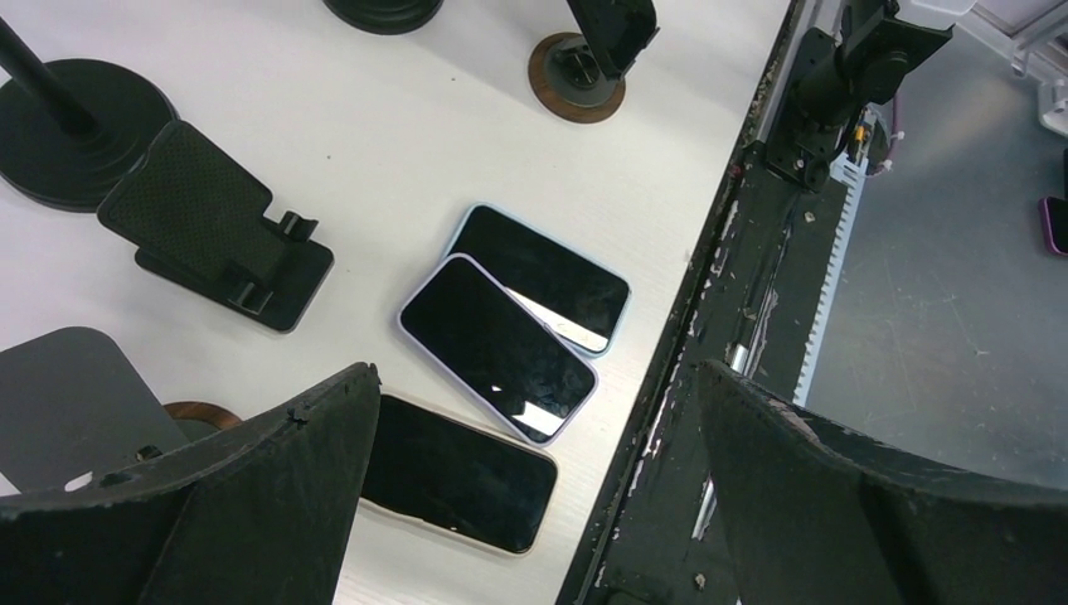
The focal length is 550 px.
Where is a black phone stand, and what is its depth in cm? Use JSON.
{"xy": [187, 204], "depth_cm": 29.4}
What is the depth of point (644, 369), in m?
0.452
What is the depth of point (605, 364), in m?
0.444
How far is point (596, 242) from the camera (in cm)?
46.9
